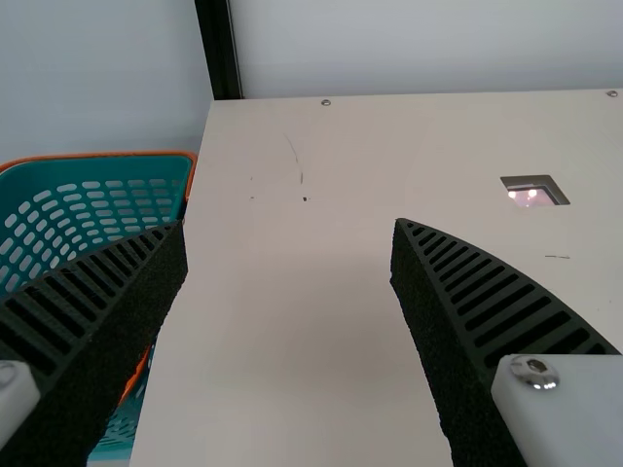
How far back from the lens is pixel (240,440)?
26.2 cm

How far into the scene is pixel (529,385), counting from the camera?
6.5 cm

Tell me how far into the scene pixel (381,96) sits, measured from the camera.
56.6 cm

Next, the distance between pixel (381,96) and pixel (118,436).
53.9 cm

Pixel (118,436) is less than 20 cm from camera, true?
no

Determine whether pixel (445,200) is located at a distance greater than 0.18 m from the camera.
yes

